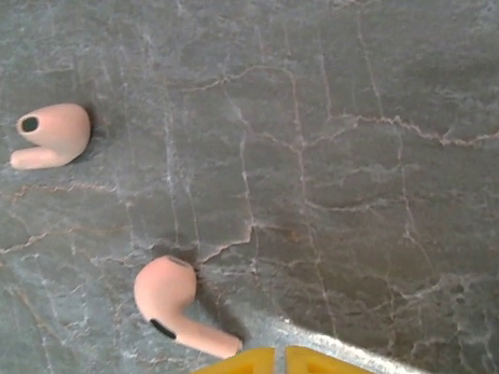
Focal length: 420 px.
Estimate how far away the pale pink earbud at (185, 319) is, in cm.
10.9
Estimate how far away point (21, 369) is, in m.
0.15
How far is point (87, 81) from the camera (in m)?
0.11
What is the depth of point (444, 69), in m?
0.08
